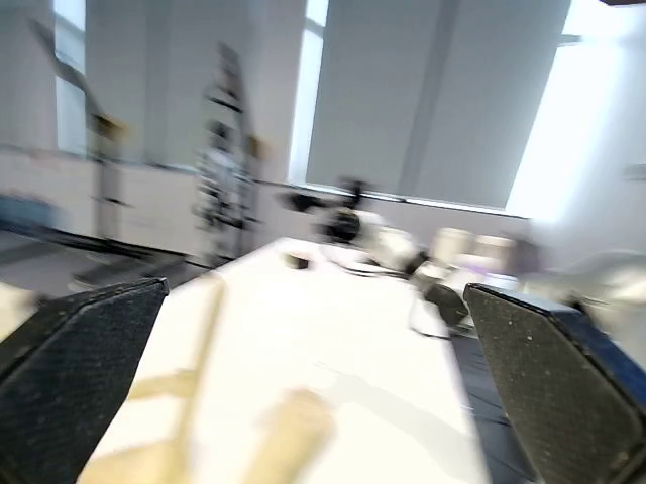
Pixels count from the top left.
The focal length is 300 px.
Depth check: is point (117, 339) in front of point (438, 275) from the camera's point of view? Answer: Yes.
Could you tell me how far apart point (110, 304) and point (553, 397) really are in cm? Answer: 9.6 centimeters.
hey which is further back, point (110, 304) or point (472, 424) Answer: Point (472, 424).
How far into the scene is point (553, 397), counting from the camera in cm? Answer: 6.0 centimeters.
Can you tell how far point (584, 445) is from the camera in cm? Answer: 5.3 centimeters.
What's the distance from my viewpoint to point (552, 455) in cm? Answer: 5.9 centimeters.
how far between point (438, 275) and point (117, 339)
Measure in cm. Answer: 44.3 centimeters.
